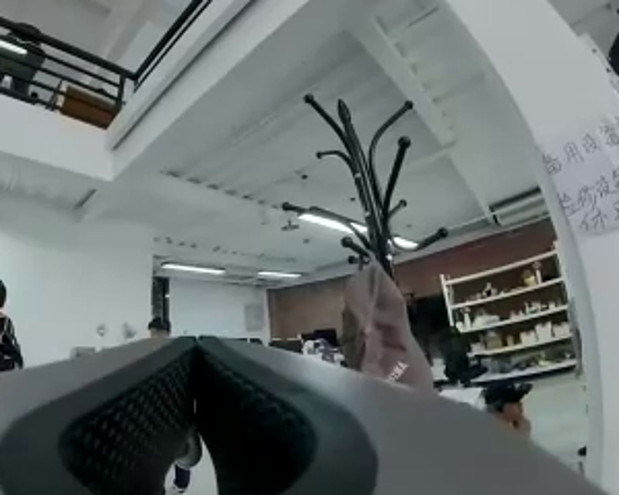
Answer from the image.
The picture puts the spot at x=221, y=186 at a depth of 2.91m.
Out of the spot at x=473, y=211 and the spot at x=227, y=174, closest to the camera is the spot at x=227, y=174.
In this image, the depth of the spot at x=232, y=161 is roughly 2.49m.
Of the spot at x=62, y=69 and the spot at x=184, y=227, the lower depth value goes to the spot at x=62, y=69.
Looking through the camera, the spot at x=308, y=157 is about 2.66m away.
